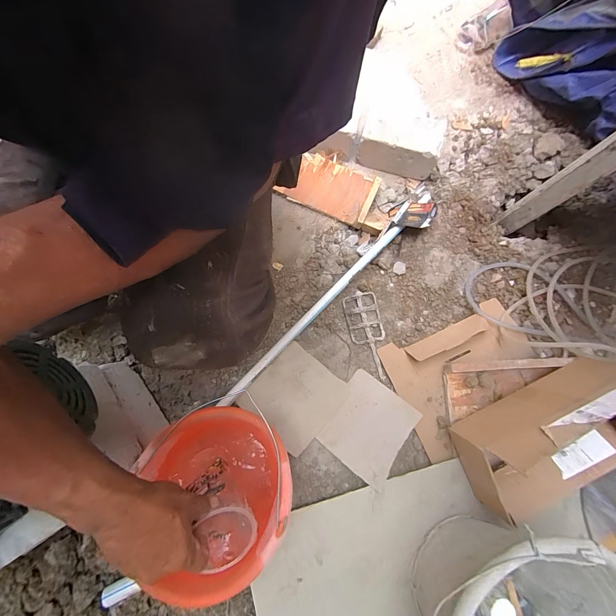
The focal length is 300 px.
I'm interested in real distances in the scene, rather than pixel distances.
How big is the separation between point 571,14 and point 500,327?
0.790m

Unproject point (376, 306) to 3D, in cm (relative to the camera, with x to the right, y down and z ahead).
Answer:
(15.8, -0.3, 69.8)

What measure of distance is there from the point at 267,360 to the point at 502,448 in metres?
0.426

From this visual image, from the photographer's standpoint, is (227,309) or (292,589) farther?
(292,589)

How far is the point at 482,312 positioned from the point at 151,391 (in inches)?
28.69

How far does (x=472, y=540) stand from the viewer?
470 millimetres

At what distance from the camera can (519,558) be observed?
0.368 m

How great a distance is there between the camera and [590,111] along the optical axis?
788mm

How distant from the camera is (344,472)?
1.935ft

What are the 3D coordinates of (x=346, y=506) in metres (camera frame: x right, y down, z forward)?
(0.070, 0.363, 0.558)

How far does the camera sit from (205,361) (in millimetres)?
288

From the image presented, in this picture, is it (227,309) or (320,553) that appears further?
(320,553)

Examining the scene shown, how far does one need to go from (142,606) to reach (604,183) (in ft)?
4.552

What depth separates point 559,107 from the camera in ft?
2.809

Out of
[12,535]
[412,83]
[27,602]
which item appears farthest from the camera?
[412,83]

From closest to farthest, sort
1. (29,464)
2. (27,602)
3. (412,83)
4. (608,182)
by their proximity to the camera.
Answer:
1. (29,464)
2. (27,602)
3. (608,182)
4. (412,83)

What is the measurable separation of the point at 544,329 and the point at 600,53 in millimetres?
691

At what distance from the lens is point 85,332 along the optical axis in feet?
2.115

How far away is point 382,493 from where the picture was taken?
562mm

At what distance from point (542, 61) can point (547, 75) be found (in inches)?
2.29

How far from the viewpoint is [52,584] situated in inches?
21.28

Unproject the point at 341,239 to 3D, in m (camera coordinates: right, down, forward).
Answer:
(0.085, -0.177, 0.786)

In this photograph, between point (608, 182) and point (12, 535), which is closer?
point (12, 535)
